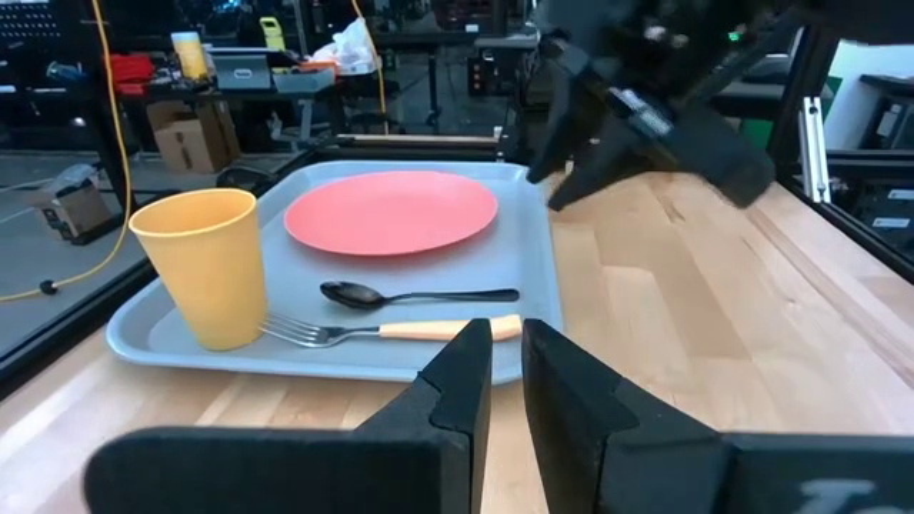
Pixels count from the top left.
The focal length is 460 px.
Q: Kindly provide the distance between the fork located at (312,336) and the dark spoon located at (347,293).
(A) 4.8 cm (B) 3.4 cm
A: A
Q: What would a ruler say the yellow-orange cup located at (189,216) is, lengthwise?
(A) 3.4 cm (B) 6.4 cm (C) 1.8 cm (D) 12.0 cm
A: D
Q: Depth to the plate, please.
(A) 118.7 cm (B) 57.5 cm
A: B
